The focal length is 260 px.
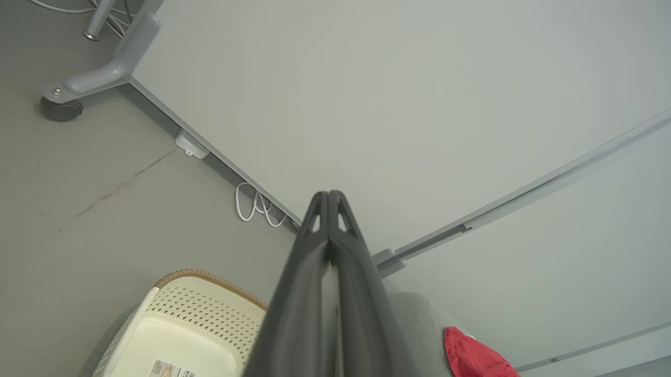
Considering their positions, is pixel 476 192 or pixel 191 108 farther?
pixel 476 192

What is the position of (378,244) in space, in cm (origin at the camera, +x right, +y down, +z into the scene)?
(15.1, 23.0, 92.2)

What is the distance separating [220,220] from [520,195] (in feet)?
2.94

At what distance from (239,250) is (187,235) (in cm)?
14.3

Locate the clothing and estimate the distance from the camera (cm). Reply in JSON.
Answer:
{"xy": [474, 356], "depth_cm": 53.1}

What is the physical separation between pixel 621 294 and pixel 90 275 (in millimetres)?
1736

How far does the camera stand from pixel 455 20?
0.55 meters

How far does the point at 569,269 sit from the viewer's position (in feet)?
3.06

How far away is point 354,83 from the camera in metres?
0.62

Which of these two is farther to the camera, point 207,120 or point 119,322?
point 207,120

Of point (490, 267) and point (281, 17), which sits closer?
point (281, 17)

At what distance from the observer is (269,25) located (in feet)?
1.85

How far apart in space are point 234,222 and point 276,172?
0.19 m

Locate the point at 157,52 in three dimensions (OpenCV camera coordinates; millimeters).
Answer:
(-431, -309, 599)

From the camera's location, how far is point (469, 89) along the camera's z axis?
0.62 m

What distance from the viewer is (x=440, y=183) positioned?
30.36 inches

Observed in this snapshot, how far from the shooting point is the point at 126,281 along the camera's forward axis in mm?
462

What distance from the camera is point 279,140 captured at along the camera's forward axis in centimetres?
71.4
